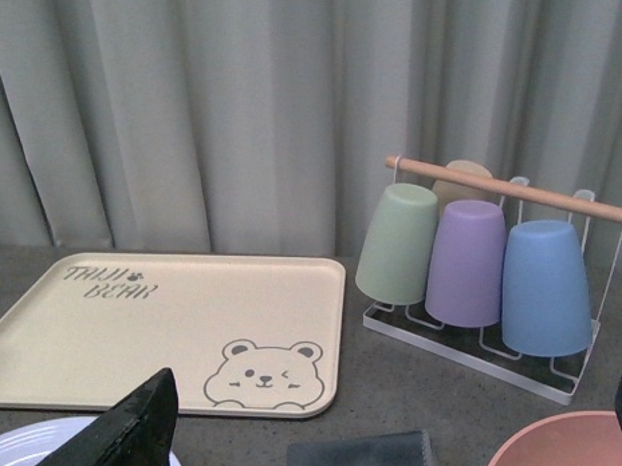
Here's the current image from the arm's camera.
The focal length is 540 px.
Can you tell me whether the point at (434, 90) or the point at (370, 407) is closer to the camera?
The point at (370, 407), by the look of it.
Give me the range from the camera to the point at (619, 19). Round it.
Estimated at 23 inches.
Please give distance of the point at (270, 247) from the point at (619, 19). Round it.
Just about 20 inches.
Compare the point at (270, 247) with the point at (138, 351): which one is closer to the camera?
It's the point at (138, 351).
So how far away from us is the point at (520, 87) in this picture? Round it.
26 inches from the camera.
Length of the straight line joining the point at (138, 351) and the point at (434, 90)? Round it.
18 inches or so.
